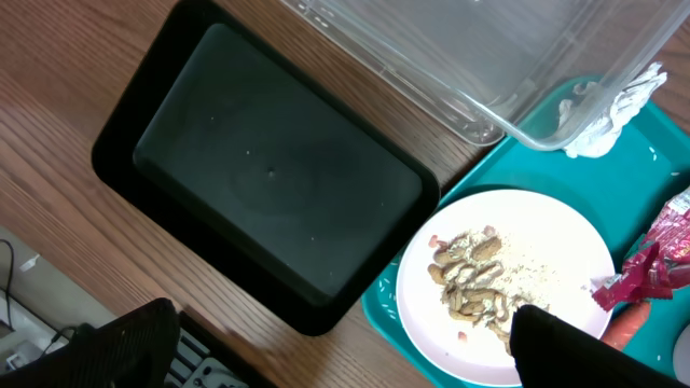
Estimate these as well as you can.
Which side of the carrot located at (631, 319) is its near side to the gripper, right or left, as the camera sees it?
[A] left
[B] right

[A] left

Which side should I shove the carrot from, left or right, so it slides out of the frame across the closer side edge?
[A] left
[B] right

[A] left

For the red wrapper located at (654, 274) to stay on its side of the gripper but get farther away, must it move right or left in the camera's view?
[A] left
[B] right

[B] right

